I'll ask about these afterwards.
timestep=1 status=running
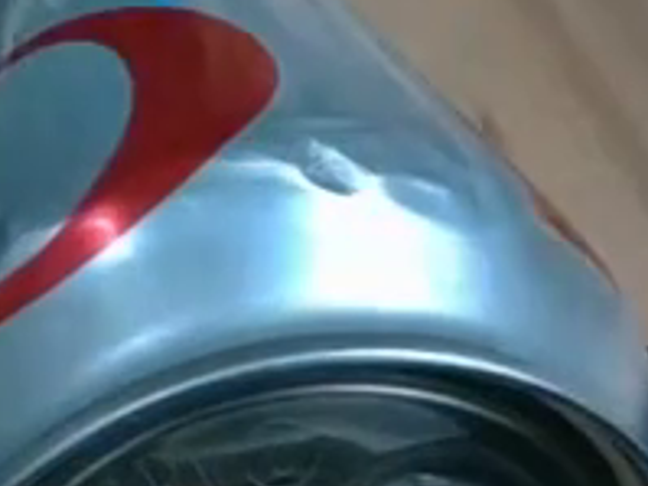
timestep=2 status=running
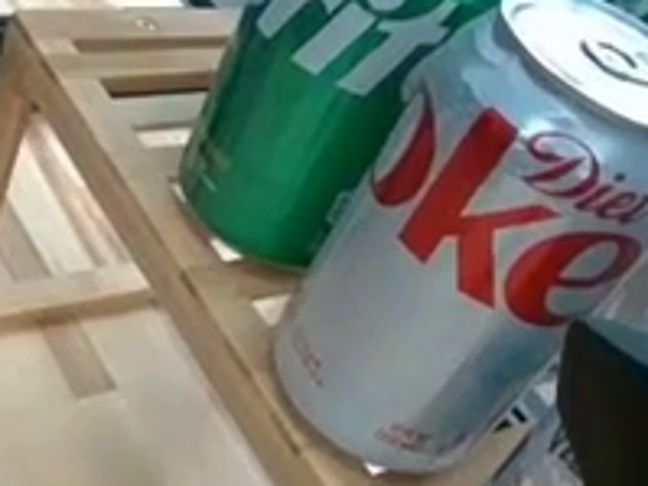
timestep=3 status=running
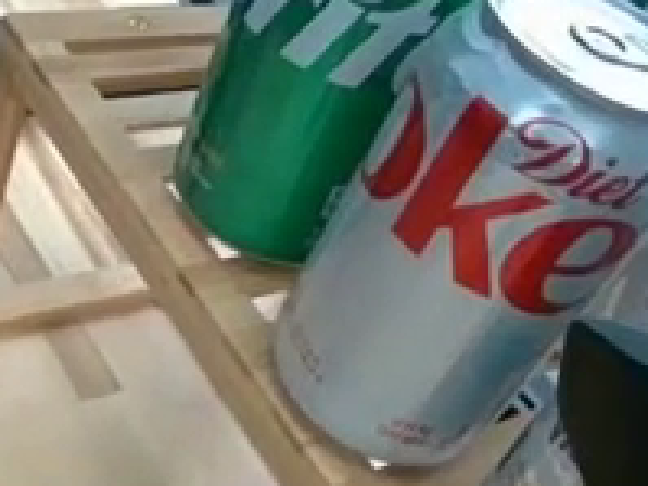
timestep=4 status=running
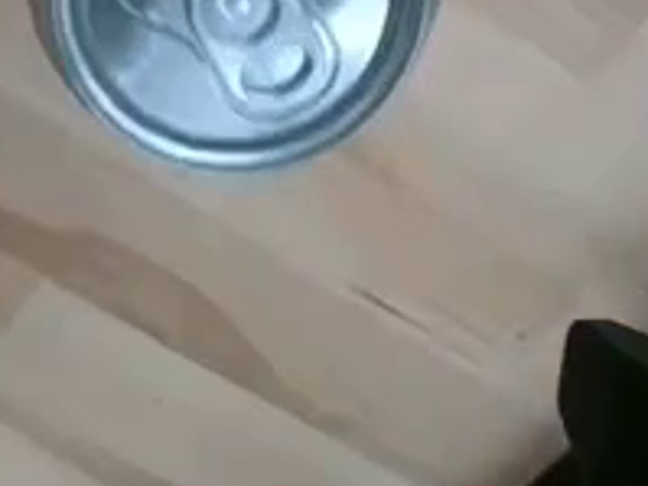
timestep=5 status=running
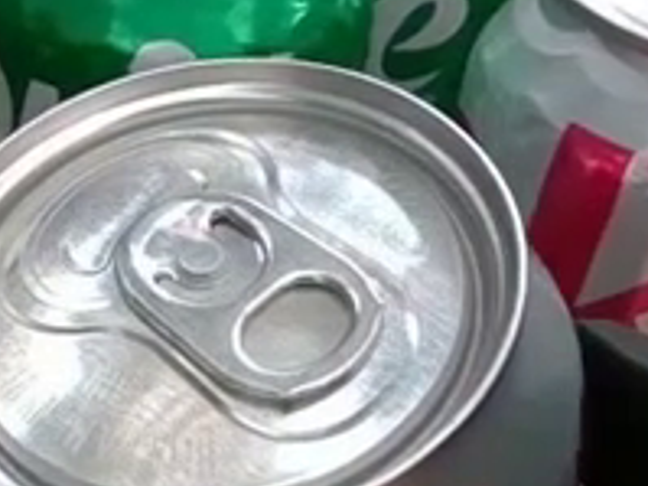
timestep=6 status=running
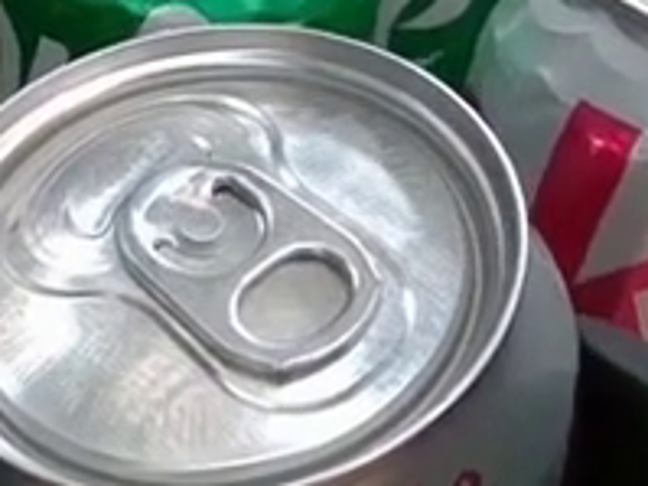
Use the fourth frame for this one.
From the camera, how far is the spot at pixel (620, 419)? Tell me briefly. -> Close to 4.0 in.
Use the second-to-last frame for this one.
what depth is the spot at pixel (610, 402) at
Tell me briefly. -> It's roughly 4.1 in from the lens.
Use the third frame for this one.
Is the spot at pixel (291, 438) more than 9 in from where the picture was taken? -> yes
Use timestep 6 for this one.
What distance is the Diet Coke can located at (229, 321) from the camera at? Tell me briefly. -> Somewhere near 3.4 in.
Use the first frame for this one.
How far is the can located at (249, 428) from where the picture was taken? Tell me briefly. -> Maybe 2.7 in.
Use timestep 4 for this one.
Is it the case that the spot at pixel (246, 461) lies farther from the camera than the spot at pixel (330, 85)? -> yes
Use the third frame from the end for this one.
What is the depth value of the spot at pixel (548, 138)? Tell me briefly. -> Roughly 11.9 in from the viewpoint.
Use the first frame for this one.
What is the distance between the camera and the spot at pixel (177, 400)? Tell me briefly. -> 2.5 in.
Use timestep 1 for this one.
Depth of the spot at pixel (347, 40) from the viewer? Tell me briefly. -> 3.8 in from the camera.
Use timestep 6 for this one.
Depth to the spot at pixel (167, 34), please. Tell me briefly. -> That's 4.2 in.
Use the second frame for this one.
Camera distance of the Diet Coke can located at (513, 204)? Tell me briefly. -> About 9.1 in from the camera.
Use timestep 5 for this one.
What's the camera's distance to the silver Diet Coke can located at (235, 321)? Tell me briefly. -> Somewhere near 3.6 in.
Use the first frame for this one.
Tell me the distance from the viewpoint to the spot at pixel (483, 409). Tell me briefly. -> That's 2.8 in.
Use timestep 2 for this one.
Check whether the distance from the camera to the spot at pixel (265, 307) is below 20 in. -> yes
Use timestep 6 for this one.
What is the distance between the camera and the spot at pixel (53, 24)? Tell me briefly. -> Depth: 6.2 in.
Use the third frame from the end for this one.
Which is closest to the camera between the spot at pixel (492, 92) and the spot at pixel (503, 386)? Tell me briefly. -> The spot at pixel (492, 92) is nearer.
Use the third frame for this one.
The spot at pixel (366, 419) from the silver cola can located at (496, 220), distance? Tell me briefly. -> 2.8 in
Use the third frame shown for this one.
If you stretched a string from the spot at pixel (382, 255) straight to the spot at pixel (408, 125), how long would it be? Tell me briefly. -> It's about 1.2 in.
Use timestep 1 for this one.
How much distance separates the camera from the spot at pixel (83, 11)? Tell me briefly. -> 3.7 in from the camera.
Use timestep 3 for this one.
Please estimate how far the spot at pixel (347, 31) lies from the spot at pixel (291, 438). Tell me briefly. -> That's roughly 4.3 in.
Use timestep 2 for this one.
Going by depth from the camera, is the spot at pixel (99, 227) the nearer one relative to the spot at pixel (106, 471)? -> no
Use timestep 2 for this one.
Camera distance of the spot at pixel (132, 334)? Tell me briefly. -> Close to 20.4 in.
